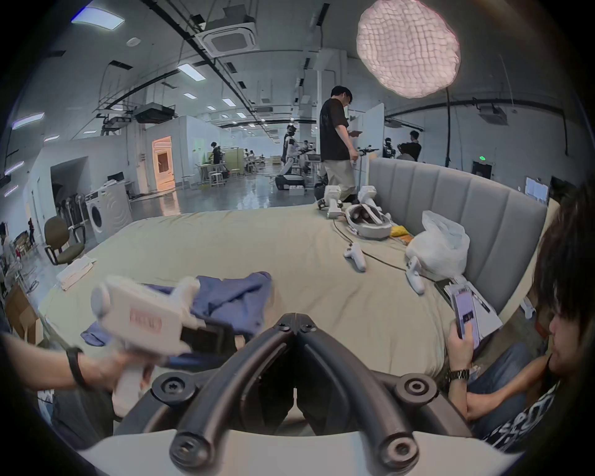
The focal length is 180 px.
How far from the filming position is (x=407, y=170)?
2.395ft

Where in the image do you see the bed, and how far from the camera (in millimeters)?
[257,234], 782 millimeters

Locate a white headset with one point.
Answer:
(370, 222)

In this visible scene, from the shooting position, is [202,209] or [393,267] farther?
[202,209]

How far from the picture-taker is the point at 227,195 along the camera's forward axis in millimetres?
3961

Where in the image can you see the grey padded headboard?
(451, 196)

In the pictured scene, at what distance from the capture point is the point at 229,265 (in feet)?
1.854

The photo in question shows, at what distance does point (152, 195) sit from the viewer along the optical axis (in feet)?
16.492

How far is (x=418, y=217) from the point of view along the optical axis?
69.1 cm

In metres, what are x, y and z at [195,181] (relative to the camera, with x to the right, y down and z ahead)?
(-3.949, -2.197, 5.849)

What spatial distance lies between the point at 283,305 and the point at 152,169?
8.219 metres

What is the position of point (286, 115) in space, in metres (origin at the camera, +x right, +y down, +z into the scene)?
(-0.502, -5.412, 6.518)

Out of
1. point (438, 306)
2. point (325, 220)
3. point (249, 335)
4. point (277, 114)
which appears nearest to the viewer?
point (249, 335)

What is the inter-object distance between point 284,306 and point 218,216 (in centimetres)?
84.2

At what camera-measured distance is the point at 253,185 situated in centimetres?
498.3

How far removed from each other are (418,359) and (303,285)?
0.350 meters

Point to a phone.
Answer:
(463, 309)

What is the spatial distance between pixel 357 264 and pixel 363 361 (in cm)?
32.5

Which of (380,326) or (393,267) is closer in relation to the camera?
(380,326)

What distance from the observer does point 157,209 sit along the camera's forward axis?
10.921 feet

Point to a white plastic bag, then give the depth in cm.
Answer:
(442, 244), 47.1 cm

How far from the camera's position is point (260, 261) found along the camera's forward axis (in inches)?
23.30

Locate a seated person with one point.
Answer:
[530, 371]
